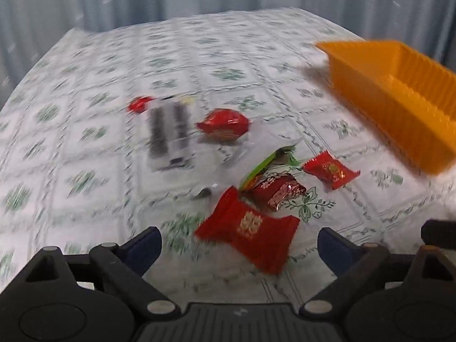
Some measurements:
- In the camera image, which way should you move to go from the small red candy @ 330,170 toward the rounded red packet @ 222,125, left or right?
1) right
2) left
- 2) left
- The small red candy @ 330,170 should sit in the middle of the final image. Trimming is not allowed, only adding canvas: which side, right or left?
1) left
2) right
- 2) right
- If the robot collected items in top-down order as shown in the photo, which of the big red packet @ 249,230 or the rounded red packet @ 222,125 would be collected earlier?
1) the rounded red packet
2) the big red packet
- 1) the rounded red packet
